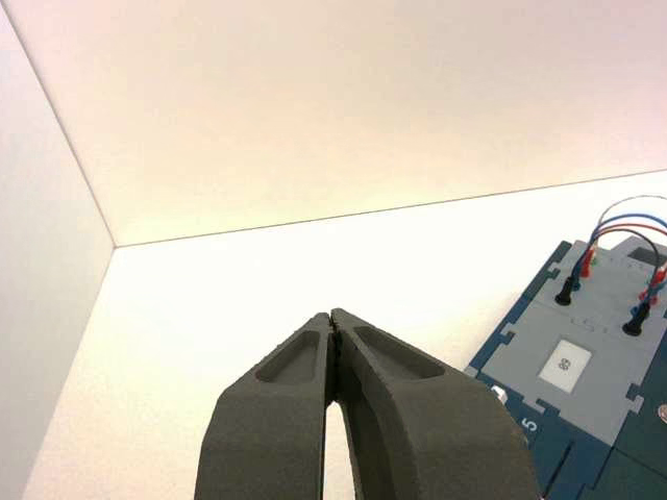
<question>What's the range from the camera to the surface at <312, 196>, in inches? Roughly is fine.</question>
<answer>The surface at <312, 196> sits about 26 inches away.</answer>
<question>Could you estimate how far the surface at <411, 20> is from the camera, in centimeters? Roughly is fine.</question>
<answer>I'd estimate 53 centimeters.</answer>
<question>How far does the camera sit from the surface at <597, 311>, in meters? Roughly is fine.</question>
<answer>It's 0.42 meters away.</answer>
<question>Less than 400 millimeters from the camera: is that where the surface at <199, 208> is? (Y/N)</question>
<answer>N</answer>
